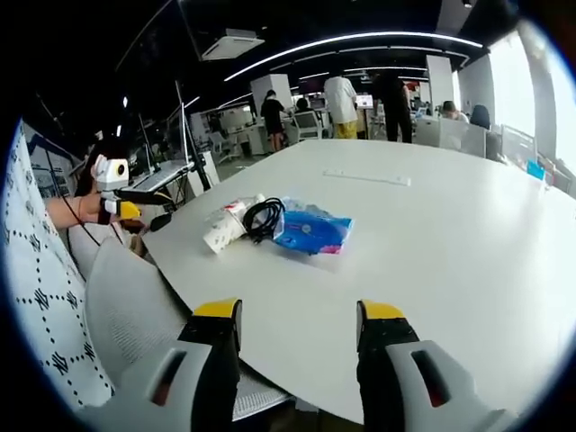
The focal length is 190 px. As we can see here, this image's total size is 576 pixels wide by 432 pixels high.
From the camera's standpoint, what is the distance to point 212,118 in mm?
4831

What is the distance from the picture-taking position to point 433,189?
45.4cm

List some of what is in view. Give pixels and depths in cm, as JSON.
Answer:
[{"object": "long flat strip", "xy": [365, 177], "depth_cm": 58.3}]

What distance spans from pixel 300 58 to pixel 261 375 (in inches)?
242.35

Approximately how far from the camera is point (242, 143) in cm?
456.2

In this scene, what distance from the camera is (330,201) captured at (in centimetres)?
49.6

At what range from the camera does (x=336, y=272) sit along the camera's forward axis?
11.87 inches

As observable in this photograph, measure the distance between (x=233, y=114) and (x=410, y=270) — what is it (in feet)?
19.643

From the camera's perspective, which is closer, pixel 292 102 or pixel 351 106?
pixel 351 106

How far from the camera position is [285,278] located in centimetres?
30.9

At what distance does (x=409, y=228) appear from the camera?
0.348 m

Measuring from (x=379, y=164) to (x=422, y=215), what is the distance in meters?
0.361

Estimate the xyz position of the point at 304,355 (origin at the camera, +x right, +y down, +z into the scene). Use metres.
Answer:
(0.011, 0.171, 0.194)

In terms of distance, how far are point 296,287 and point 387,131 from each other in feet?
9.481

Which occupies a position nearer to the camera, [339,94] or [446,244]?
[446,244]

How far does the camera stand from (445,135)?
107.4cm

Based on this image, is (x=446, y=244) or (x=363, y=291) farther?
(x=446, y=244)

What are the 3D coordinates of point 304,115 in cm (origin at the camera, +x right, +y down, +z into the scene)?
(14.2, -173.0, 285.2)
